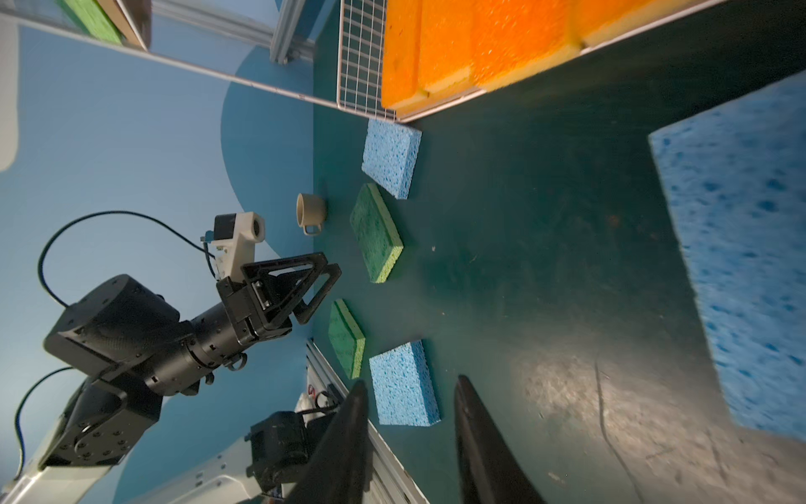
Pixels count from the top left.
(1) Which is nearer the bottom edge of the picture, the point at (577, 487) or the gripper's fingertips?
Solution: the point at (577, 487)
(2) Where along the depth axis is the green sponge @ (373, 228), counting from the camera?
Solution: 39.5 cm
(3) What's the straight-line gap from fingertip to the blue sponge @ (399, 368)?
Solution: 25.2 cm
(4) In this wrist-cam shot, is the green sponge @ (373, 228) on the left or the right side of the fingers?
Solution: left
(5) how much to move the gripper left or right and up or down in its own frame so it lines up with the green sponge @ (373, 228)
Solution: left 4.4 cm, down 7.7 cm
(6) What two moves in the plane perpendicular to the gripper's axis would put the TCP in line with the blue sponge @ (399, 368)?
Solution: left 0.7 cm, down 18.6 cm
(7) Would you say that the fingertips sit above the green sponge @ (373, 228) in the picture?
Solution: no
